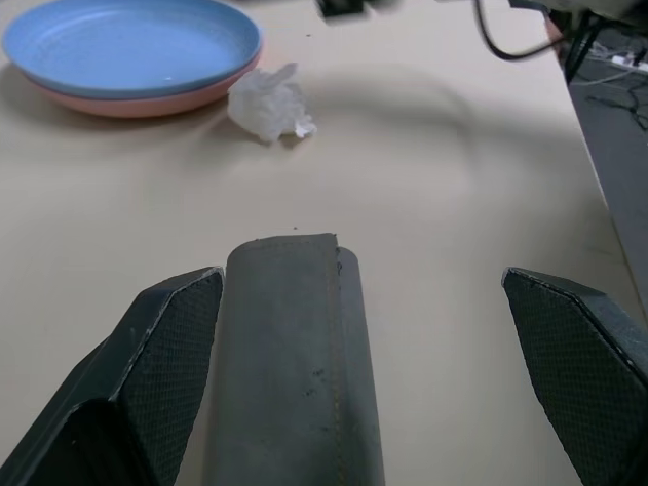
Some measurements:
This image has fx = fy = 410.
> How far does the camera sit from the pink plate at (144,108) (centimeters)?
Estimated at 28.4 centimeters.
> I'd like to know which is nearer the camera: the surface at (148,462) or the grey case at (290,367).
The surface at (148,462) is nearer.
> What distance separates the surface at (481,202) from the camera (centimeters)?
Somewhere near 25.6 centimeters.
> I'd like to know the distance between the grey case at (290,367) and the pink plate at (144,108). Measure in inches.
roughly 8.9 inches
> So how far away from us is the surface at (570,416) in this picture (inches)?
About 2.9 inches from the camera.
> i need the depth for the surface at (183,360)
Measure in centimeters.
About 7.6 centimeters.
